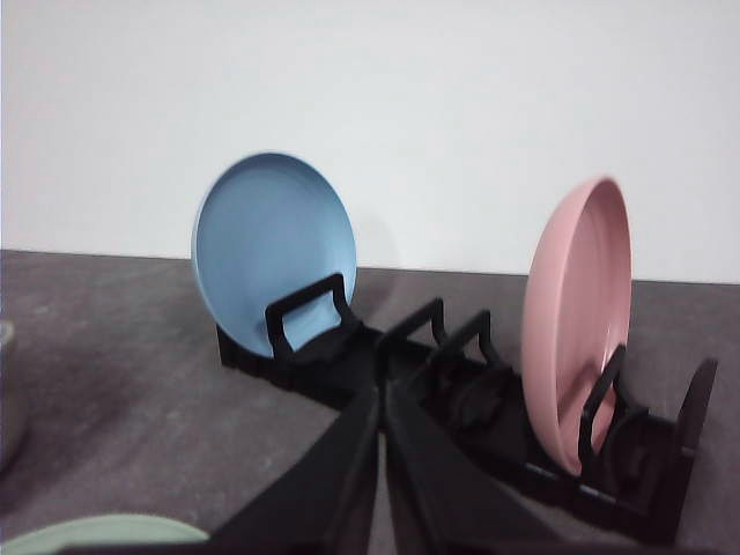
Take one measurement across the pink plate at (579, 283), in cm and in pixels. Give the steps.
Real size ≈ 16.9 cm
Opposite edges: (562, 466), (588, 183)
Size in pixels = √((588 − 562)² + (466 − 183)²) = 284 px
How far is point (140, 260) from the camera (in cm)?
81.9
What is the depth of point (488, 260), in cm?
74.7
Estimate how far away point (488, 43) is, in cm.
65.2
